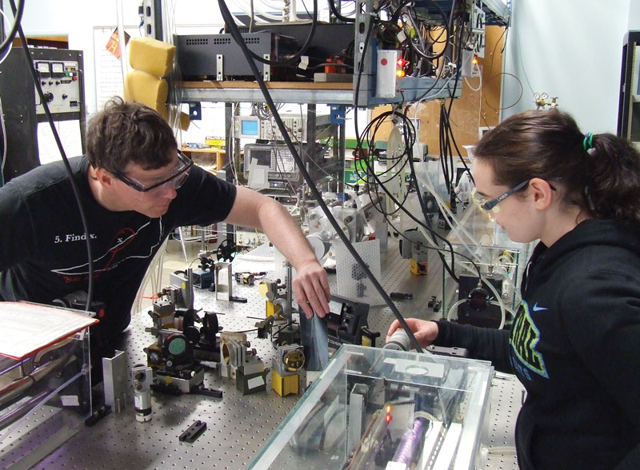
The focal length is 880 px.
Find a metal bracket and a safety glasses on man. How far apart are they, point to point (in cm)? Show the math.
Metal bracket: at (115, 380), depth ≈ 179.6 cm
Safety glasses on man: at (162, 179), depth ≈ 192.5 cm
Difference across the image ≈ 42.6 cm
Depth difference = 192.5 - 179.6 = 12.9 cm
Distance = √(difference across the image² + depth difference²) = √(42.6² + 12.9²) = 44.5 cm
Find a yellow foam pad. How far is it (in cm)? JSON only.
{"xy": [151, 56], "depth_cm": 215.6}
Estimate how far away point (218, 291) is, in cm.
243.7
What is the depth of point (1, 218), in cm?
191.5
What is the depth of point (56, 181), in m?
1.999
